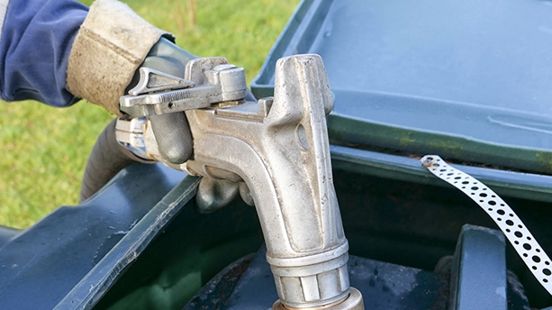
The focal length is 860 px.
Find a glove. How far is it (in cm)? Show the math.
Pixel: (115, 77)
Opposite edges: (92, 4), (202, 210)
Size in the image = sqrt((202 - 92)^2 + (210 - 4)^2) = 234 px
Actual size: about 19.8 cm
Distance = focal length * actual size / size in the image = 860 * 19.8 / 234 = 72.8 cm
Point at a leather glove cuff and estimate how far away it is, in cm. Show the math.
Pixel: (109, 52)
Opposite edges: (86, 100), (129, 7)
Size in the image = sqrt((129 - 86)^2 + (100 - 7)^2) = 102 px
Actual size: about 8.7 cm
Distance = focal length * actual size / size in the image = 860 * 8.7 / 102 = 73.4 cm
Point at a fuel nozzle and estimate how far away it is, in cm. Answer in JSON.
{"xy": [280, 197], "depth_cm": 57.2}
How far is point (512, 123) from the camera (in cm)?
70.9
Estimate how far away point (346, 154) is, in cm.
69.1
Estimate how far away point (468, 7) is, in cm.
84.9
